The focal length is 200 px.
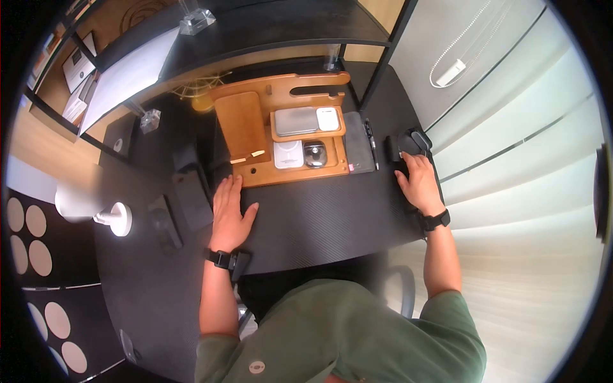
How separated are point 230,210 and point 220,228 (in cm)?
4.5

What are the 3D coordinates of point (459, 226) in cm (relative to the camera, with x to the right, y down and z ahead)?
(37.6, 8.2, 38.0)

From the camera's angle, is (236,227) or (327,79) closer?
(327,79)

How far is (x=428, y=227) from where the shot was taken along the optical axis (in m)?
0.37

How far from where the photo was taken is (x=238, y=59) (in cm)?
50.8

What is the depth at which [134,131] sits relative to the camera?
1.526 ft

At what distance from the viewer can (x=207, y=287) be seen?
1.092 feet

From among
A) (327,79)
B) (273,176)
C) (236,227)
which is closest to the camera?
(327,79)

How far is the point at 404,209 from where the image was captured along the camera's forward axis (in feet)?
1.51

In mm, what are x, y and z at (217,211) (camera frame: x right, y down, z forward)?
(-204, 41, 404)

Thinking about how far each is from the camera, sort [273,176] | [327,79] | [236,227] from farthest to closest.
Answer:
[273,176]
[236,227]
[327,79]

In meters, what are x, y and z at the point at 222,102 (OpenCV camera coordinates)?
(-0.164, -0.172, 0.320)

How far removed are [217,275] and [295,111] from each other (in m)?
0.38

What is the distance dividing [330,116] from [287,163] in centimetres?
14.3

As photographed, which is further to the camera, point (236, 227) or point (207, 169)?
point (207, 169)

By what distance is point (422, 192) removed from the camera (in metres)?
0.38

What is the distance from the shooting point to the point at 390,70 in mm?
558

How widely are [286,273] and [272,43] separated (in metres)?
0.58

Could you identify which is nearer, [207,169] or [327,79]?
[327,79]

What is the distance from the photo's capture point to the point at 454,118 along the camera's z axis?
15.58 inches

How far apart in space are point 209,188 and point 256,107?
0.748ft

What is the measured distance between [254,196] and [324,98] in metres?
0.28

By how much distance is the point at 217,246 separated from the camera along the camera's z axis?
351mm
